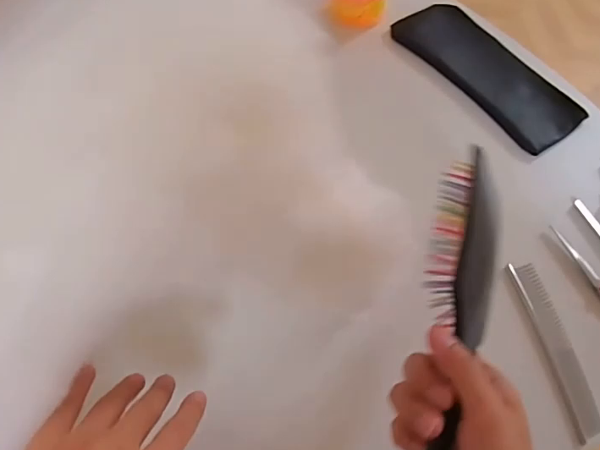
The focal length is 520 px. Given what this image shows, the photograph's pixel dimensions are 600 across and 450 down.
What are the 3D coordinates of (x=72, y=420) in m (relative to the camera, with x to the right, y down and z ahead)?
(-0.123, 0.103, 0.247)

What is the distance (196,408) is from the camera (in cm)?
29.0

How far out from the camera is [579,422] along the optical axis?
1.120 feet

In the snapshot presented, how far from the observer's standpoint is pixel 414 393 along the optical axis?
10.27 inches

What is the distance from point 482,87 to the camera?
494mm

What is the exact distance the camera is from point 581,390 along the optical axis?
1.160ft

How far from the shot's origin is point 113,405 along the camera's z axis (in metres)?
0.268

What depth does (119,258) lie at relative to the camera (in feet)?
0.715

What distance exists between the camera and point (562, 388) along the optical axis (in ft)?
1.166

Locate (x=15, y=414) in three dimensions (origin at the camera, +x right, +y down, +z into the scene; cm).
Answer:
(-14.1, 8.9, 21.6)

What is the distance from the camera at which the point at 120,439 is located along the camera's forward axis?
235mm
